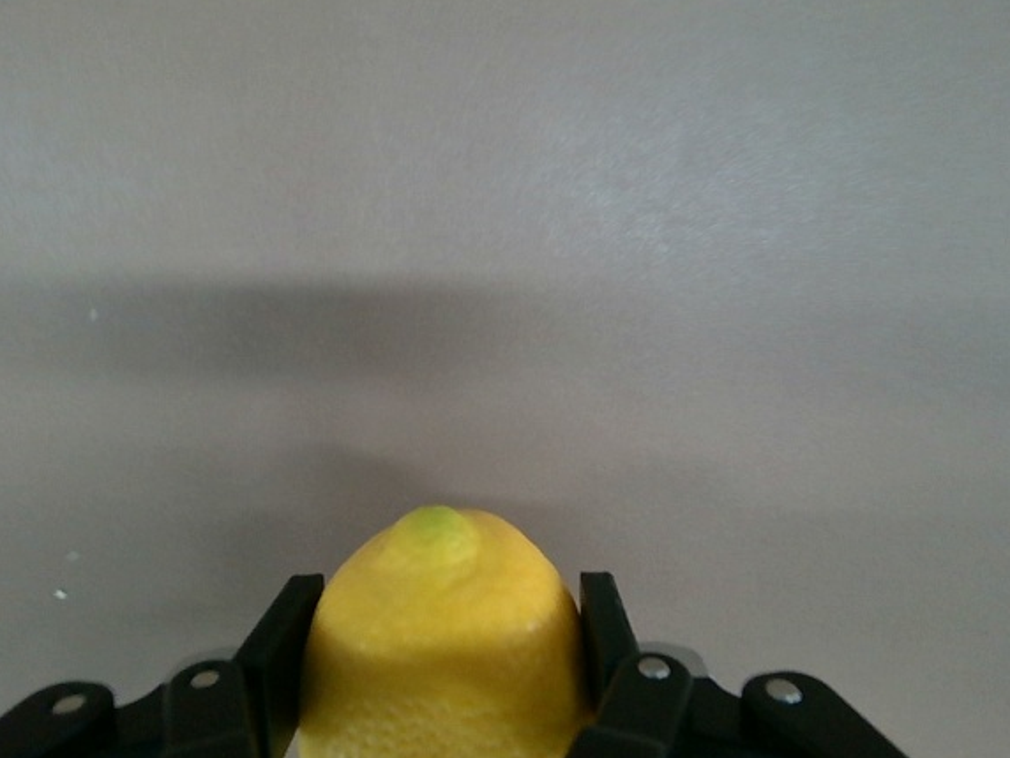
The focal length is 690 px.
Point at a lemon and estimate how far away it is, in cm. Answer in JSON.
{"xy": [442, 661], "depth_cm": 12.3}
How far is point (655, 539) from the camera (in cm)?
22.5
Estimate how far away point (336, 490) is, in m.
0.22
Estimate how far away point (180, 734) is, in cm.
9.5
